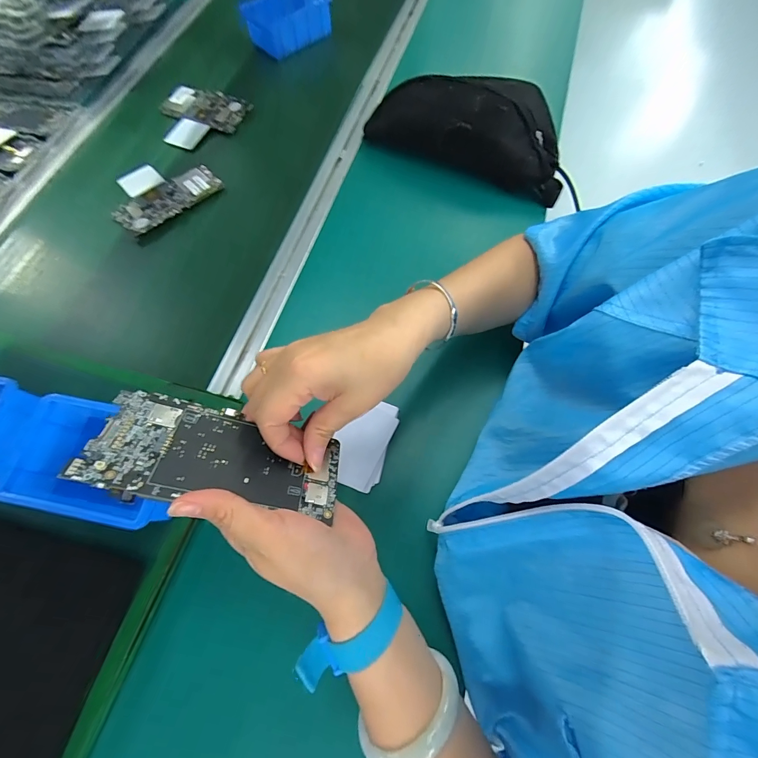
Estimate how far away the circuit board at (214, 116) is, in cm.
60.9
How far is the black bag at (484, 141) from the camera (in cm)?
50.8
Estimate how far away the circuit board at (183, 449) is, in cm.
24.4
